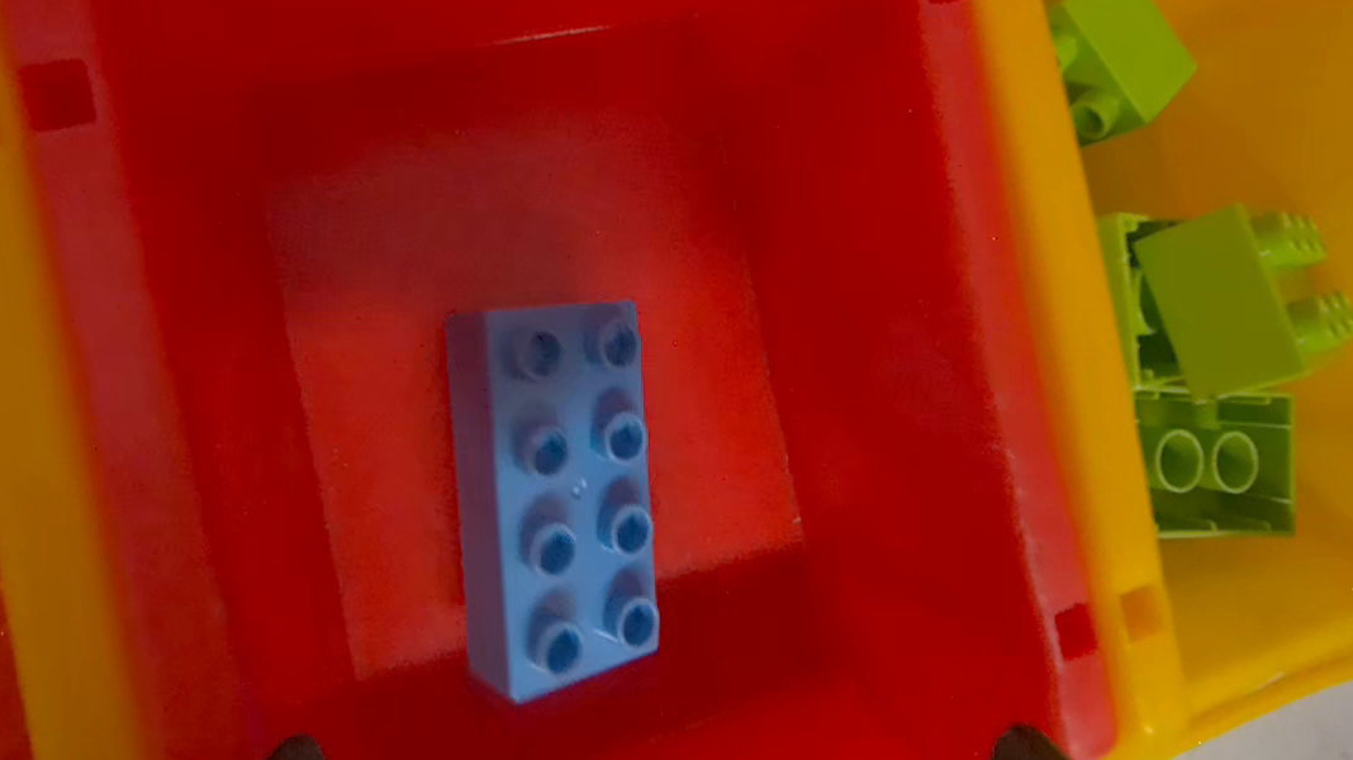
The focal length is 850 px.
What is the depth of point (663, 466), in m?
0.185
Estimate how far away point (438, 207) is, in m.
0.175
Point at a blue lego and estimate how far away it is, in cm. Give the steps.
Position in the image: (549, 371)
Opposite edges: (460, 510), (648, 496)
Span in pixels = √((648 - 460)² + (510 - 496)²) = 189 px
Actual span ≈ 3.5 cm
Distance = focal length × actual span / span in pixels = 850 × 3.5 / 189 = 15.7 cm
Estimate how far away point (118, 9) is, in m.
0.103
